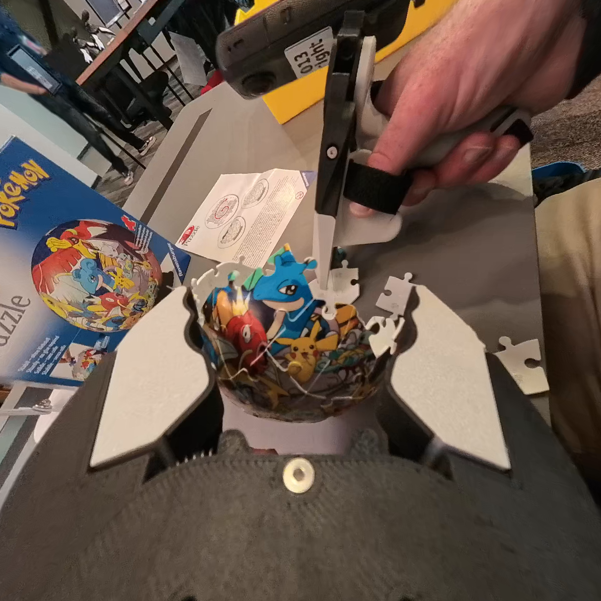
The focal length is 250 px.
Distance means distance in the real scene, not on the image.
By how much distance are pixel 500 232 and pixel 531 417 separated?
0.162 metres

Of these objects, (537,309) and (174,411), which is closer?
(174,411)

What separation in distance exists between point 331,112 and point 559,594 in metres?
0.182

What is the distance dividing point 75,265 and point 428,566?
324 mm

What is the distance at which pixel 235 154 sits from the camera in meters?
0.439

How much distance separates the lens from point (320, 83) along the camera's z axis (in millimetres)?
355

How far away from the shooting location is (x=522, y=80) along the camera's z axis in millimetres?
129

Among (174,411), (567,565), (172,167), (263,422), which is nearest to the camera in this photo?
(567,565)

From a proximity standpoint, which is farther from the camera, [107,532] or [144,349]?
[144,349]

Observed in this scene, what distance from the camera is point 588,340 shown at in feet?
0.517

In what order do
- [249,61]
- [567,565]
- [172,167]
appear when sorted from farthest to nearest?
[172,167], [249,61], [567,565]

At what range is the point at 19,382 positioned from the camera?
210 millimetres

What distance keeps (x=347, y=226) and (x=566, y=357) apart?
6.53 inches

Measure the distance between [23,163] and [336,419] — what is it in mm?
339

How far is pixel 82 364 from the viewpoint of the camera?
9.46 inches

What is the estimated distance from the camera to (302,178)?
0.317 meters

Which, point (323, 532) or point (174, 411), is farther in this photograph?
point (174, 411)

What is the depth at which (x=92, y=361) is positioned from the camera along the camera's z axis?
0.247 metres

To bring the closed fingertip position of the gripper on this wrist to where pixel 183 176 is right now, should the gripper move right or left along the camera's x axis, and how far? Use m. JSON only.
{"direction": "left", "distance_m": 0.240}

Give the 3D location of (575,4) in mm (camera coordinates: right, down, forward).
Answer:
(116, -125, 107)

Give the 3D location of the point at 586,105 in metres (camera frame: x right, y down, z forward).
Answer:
(1.016, -0.695, 0.896)

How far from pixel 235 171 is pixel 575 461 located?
492 mm

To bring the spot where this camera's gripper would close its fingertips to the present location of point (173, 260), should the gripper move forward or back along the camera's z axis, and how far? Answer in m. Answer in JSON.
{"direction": "forward", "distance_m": 0.198}

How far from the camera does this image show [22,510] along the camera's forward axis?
1.87 inches

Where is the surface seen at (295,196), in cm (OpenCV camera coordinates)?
(-0.6, -12.7, 30.8)

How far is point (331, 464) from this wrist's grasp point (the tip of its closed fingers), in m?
0.102

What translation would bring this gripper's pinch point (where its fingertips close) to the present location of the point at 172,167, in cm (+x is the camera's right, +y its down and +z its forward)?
(-28.7, -28.7, 42.3)
